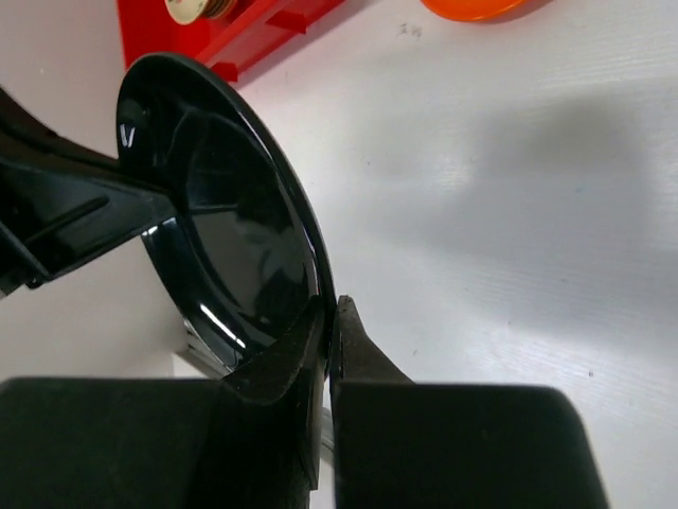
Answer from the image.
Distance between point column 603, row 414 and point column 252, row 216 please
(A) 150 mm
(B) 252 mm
B
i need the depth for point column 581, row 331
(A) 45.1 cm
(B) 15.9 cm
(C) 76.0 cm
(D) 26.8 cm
D
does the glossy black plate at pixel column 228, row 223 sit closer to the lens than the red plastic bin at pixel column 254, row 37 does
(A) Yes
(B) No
A
